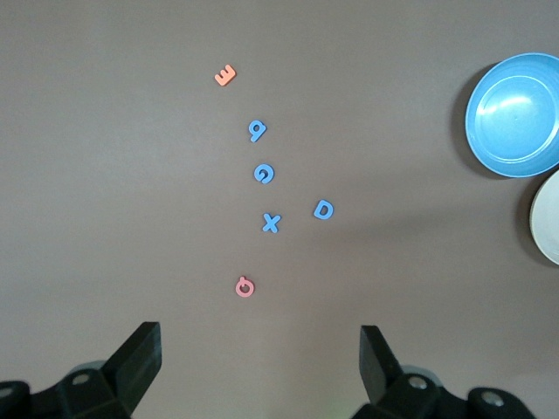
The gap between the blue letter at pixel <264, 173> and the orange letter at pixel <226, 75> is 144 millimeters.
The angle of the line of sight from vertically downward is 9 degrees.
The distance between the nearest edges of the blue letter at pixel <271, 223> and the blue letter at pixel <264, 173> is 53 millimeters.
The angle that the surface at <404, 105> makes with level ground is 0 degrees.
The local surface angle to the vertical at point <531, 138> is 89 degrees.
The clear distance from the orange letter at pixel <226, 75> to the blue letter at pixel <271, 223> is 225 millimeters.
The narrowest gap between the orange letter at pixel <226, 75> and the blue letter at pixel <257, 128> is 74 millimeters.
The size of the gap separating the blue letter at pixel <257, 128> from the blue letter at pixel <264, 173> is 40 millimeters.
